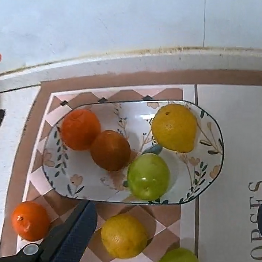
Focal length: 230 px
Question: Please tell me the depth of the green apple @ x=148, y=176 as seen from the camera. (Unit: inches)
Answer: 10.2 inches

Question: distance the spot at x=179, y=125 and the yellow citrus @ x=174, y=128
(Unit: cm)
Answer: 0.8 centimeters

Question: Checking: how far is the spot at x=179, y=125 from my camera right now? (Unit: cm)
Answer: 28.2 centimeters

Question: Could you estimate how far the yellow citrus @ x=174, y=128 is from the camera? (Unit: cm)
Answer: 28.2 centimeters

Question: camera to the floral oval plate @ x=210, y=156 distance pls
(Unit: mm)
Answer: 296 millimeters

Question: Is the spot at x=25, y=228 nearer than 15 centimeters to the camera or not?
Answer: no

